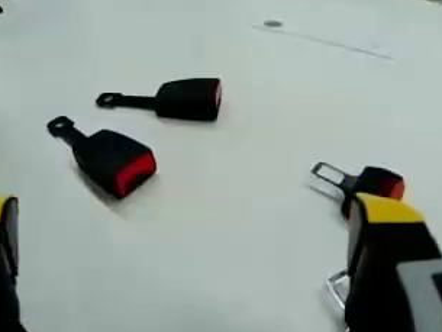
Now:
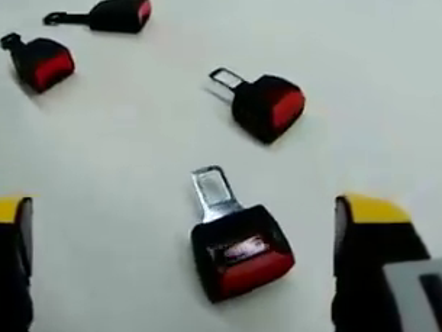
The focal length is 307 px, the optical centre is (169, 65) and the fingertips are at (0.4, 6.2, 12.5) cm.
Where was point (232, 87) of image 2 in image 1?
[337, 183]
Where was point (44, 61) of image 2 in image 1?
[125, 165]
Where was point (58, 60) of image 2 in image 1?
[141, 162]
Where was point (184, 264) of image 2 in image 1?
out of view
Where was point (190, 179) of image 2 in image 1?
[324, 285]
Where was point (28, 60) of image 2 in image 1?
[98, 159]
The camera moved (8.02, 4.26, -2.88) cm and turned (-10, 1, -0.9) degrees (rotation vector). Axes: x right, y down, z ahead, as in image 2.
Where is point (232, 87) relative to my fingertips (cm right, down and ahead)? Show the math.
Same point in image 1: (337, 183)
Lens distortion: too large to triangulate
Estimated depth: about 26.0 cm
Right of the camera = (x - centre x) * depth / focal length = (232 - 169) * 26.0 / 307 = 5.3 cm
Down from the camera = (y - centre y) * depth / focal length = (87 - 65) * 26.0 / 307 = 1.9 cm
From the fingertips = (right, down, depth) - fingertips = (5.3, 1.9, 26.0) - (0.4, 6.2, 12.5) = (4.9, -4.3, 13.5) cm
Would closing now pinch that exact spot? no
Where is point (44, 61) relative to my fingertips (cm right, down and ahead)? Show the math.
Same point in image 1: (125, 165)
Lens distortion: too large to triangulate
Estimated depth: about 28.5 cm
Right of the camera: about -12.4 cm
Down from the camera: about -0.3 cm
From the fingertips = (right, down, depth) - fingertips = (-12.4, -0.3, 28.5) - (0.4, 6.2, 12.5) = (-12.8, -6.5, 16.0) cm
Would closing now pinch that exact spot? no
